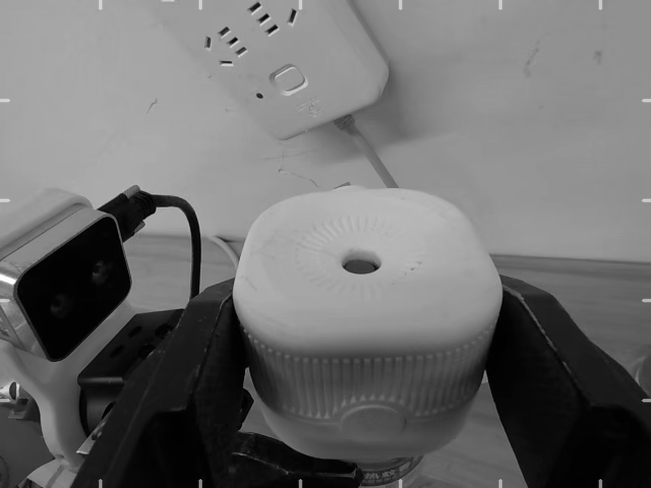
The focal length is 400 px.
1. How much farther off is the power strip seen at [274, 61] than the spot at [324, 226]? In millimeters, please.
111 millimetres
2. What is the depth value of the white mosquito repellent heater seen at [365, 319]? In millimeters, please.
70 millimetres
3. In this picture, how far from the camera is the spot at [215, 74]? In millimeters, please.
222 millimetres
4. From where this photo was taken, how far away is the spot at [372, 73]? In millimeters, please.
203 millimetres
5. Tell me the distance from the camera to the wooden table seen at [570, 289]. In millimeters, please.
287 millimetres
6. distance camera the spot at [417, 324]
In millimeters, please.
70 millimetres
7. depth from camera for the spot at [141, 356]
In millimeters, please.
147 millimetres
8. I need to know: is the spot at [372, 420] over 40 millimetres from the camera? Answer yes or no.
Yes
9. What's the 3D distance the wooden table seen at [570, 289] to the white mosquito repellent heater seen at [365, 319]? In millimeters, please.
279 millimetres
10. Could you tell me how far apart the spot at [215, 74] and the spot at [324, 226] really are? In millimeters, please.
168 millimetres
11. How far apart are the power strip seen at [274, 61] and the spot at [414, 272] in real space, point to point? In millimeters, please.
169 millimetres
